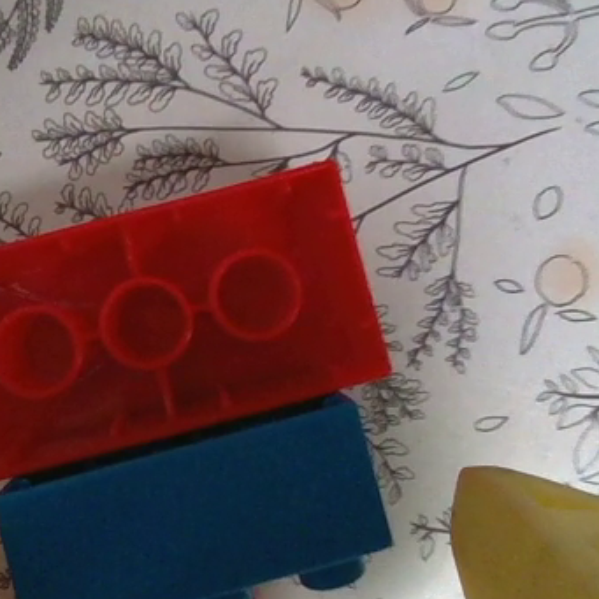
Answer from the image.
best vertical move in the frame to get closer to the red lego at column 160, row 322: up
The way the blue brick at column 185, row 524 must go, vertically in the frame, to land at the red lego at column 160, row 322 is up.
